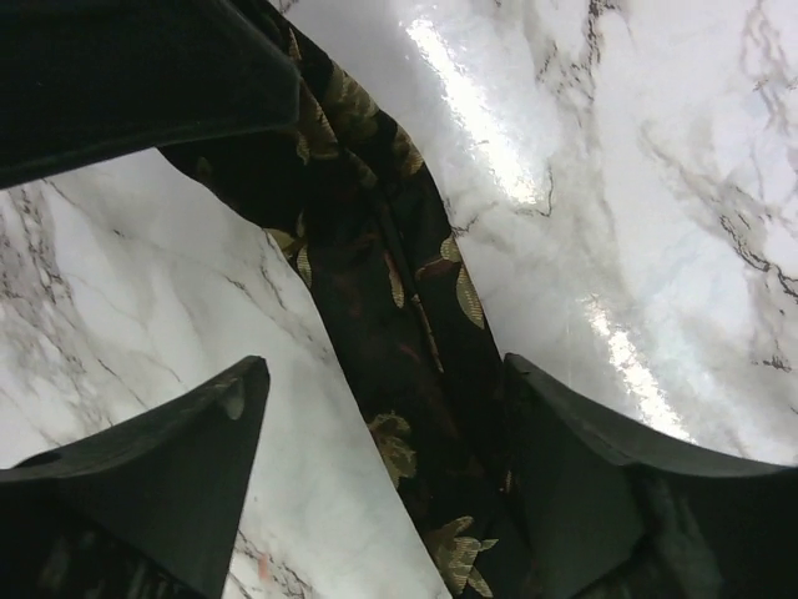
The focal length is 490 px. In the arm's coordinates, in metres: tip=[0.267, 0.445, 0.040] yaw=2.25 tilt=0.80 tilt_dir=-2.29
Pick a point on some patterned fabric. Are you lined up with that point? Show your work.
Patterned fabric: at (339, 184)
Where the gripper would land if lowered straight down: (390, 358)
Offset right in the picture ≈ -0.011 m
Offset up in the picture ≈ 0.055 m
Picture right, in the arm's axes = (cos(yaw), sin(yaw)) = (cos(2.25), sin(2.25)) = (-0.628, 0.778)
Picture up, in the arm's axes = (-sin(yaw), cos(yaw)) = (-0.778, -0.628)
Move = offset right × picture right + offset up × picture up = -0.011 × (-0.628, 0.778) + 0.055 × (-0.778, -0.628) = (-0.036, -0.043) m
New position = tip + move = (0.267, 0.445) + (-0.036, -0.043) = (0.231, 0.402) m
Length of the move = √((-0.036)² + (-0.043)²) = 0.056 m
Lined up (within 0.02 m)? 0.056 ≥ 0.02, so no
